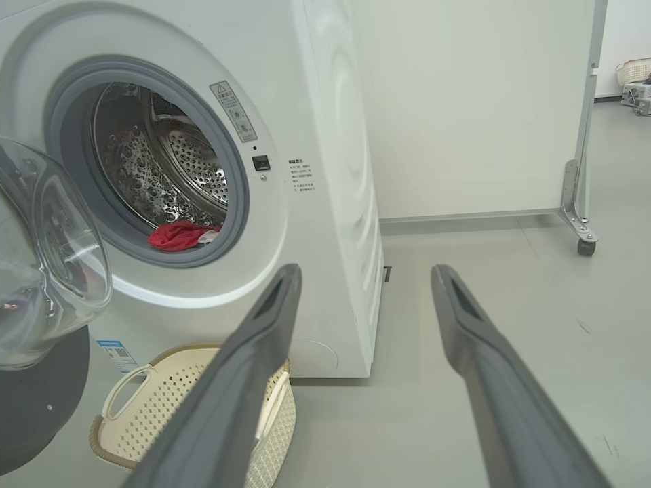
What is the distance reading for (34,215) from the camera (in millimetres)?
375

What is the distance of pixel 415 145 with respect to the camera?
986 millimetres

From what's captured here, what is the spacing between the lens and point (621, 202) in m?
1.107

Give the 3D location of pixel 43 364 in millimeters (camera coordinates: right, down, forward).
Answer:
(-316, 136, 385)

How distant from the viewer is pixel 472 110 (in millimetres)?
908

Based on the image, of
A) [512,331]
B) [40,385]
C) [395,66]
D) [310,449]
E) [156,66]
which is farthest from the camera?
[395,66]

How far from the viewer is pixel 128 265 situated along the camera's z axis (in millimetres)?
628

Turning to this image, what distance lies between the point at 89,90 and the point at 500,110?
90.1 centimetres

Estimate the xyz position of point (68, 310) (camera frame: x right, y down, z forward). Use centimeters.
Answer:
(-27.3, 7.1, 37.2)

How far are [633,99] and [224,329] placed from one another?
2.956 metres

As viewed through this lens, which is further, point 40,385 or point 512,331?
point 512,331

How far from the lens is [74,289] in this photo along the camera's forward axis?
38.0cm

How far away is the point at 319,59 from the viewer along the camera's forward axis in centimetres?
43.1

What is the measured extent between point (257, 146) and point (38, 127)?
0.340 m

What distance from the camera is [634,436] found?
456 millimetres

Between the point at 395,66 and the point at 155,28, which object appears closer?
the point at 155,28

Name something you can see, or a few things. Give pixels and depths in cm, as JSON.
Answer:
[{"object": "washing machine", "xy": [326, 136], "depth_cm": 45.2}, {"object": "cream basket", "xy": [143, 414], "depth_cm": 57.5}, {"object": "castor leg", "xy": [580, 231], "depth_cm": 90.0}]

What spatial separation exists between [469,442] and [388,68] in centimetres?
87.9
